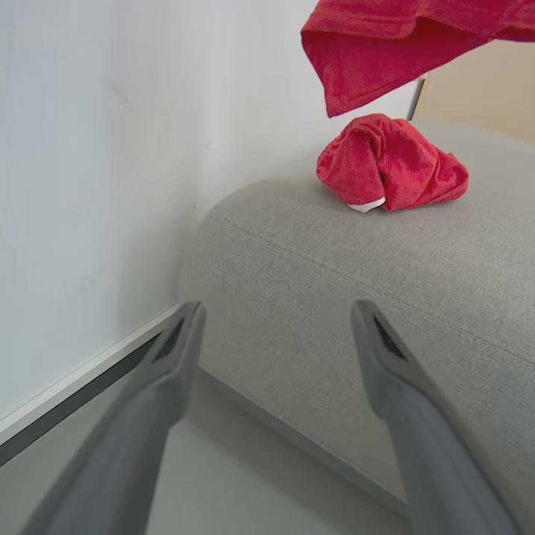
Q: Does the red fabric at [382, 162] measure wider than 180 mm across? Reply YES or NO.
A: NO
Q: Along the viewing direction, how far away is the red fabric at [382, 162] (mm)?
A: 415 mm
